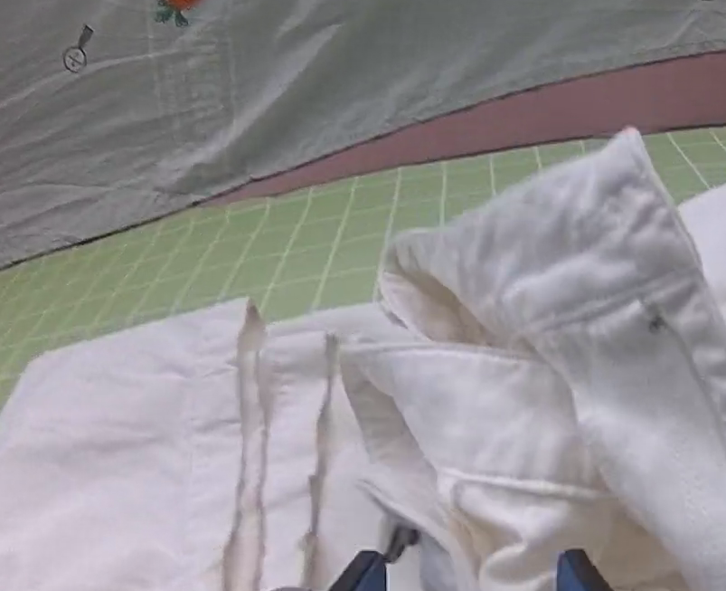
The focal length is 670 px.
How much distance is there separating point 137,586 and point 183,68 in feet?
1.529

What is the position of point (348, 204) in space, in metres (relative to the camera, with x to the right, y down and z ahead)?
(-0.013, -0.073, 0.542)

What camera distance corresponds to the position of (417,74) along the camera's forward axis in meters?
0.563

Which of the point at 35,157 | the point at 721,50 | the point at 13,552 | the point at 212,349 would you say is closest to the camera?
the point at 13,552

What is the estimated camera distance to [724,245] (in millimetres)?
243

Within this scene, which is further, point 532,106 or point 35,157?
point 35,157

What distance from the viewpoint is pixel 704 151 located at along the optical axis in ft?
1.581

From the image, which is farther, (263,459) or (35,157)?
(35,157)

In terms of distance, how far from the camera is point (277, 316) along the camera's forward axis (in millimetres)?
425

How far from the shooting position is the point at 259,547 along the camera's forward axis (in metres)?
0.246

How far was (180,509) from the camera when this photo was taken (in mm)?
273

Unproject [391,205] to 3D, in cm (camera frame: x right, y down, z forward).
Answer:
(2.0, -6.9, 51.8)

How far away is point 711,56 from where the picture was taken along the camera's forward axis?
51.2cm

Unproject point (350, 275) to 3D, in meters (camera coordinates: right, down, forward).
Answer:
(-0.008, -0.013, 0.443)

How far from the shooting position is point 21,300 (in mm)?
600

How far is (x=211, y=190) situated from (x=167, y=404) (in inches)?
13.56

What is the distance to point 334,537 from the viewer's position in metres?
0.246

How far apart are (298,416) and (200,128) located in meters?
0.384

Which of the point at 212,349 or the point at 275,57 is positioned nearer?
the point at 212,349

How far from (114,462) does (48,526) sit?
0.146 feet

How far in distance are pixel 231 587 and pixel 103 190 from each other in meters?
0.524

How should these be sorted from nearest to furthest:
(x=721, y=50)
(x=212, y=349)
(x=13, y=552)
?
(x=13, y=552), (x=212, y=349), (x=721, y=50)

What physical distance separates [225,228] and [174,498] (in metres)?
0.331
